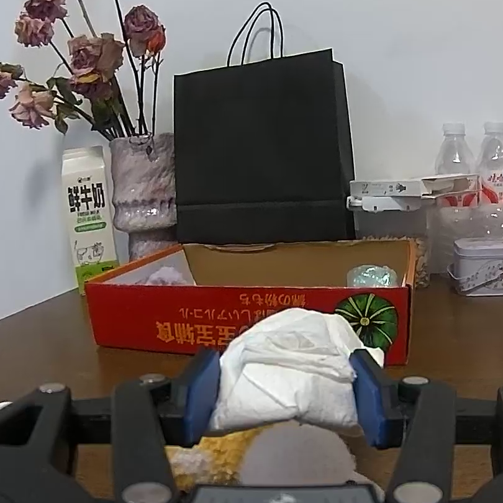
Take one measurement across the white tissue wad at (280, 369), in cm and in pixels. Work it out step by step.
Physical size: about 3.5 cm
Opposite edges: (221, 372), (351, 367)
Apparent size = sqrt((351 - 221)^2 + (372 - 367)^2) = 130 px
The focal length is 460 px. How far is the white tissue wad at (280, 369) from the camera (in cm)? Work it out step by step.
Depth = focal length * physical size / apparent size = 460 * 3.5 / 130 = 12.4 cm
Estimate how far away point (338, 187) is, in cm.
58.5
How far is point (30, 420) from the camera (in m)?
0.08
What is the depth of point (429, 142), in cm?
65.1
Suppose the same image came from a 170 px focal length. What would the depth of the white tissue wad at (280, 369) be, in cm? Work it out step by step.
Depth = focal length * physical size / apparent size = 170 * 3.5 / 130 = 4.6 cm
